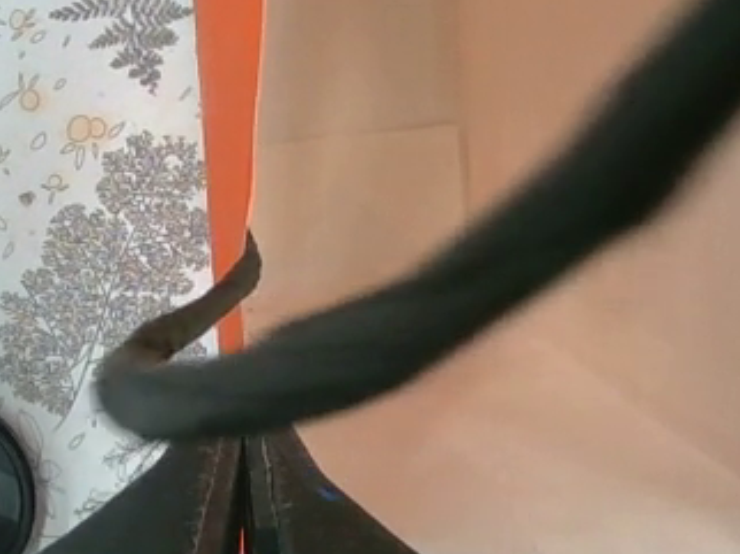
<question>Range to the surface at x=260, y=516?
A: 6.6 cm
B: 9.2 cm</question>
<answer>B</answer>
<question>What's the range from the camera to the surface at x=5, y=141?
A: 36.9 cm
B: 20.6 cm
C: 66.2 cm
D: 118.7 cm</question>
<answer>A</answer>
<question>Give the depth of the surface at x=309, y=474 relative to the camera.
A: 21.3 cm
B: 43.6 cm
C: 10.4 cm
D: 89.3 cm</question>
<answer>C</answer>
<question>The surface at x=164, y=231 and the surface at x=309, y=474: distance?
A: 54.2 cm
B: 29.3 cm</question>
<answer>B</answer>
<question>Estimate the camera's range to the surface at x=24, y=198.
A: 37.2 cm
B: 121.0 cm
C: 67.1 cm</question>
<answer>A</answer>
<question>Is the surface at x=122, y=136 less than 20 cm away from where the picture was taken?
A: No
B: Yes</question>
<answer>A</answer>
